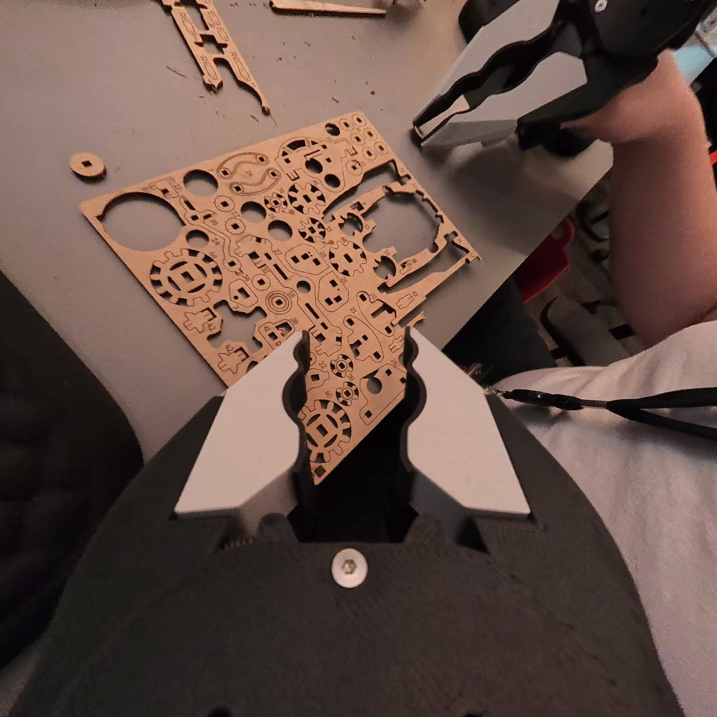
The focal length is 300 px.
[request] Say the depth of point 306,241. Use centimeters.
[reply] That's 17.0 centimeters.
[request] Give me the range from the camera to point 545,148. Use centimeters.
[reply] 29.7 centimeters, roughly.
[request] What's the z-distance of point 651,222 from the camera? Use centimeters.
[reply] Roughly 26.9 centimeters.
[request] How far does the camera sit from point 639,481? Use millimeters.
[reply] 173 millimeters from the camera.
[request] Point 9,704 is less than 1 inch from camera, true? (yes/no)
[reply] No
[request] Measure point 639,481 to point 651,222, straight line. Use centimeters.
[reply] Straight line: 23.7 centimeters.
